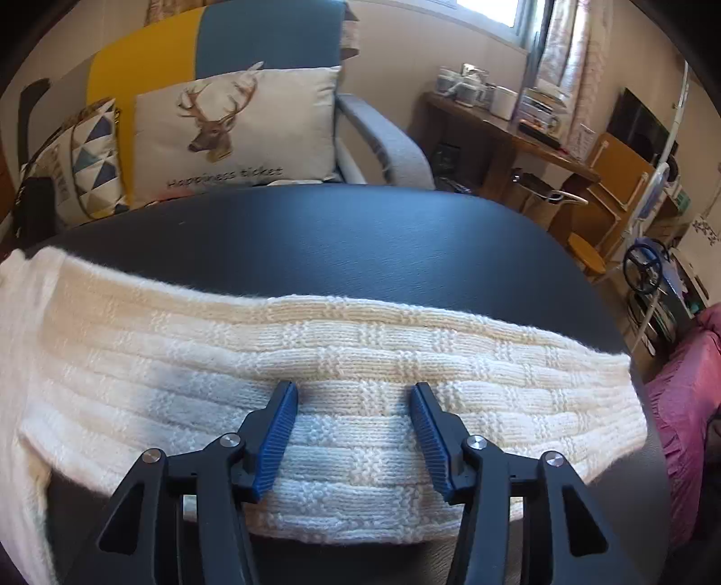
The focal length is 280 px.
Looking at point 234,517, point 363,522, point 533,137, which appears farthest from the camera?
point 533,137

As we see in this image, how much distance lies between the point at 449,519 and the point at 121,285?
227 mm

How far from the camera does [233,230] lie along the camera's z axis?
18.4 centimetres

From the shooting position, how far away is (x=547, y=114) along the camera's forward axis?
0.60 metres

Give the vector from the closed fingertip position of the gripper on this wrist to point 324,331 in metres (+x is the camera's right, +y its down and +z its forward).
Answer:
(-0.016, -0.028, 0.007)

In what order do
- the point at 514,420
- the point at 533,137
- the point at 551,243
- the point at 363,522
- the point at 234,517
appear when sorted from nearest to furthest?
the point at 234,517, the point at 363,522, the point at 514,420, the point at 551,243, the point at 533,137

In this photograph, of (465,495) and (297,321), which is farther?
(297,321)

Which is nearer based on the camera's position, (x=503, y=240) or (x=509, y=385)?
(x=509, y=385)

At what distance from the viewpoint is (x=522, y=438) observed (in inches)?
4.21

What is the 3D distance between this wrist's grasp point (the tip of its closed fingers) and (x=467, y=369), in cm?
5.7

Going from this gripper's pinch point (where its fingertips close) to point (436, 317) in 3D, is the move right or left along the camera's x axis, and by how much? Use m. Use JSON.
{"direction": "right", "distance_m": 0.044}

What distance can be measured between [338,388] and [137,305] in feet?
0.43

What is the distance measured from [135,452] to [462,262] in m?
0.23

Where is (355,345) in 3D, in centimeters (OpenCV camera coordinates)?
(0.0, 1.5, 13.2)

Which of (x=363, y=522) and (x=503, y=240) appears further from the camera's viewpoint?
(x=503, y=240)

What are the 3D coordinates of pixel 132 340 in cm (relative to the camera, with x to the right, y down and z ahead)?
(-12.6, 1.5, 12.0)

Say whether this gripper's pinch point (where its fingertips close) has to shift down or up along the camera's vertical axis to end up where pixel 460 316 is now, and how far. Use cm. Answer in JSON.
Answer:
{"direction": "up", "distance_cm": 3.5}

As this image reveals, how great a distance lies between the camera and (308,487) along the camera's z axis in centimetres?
9.2

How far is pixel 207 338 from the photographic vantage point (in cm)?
12.9

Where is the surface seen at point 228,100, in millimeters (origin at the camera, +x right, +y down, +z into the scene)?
(-273, -463, 419)

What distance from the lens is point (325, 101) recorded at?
49.7 cm

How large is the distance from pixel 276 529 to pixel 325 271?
0.14 m

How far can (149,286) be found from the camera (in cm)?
14.2

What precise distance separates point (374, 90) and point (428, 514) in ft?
3.69

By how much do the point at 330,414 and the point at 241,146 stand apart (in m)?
0.59

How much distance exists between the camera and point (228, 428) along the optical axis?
103 millimetres

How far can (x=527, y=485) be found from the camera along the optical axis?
0.06 metres
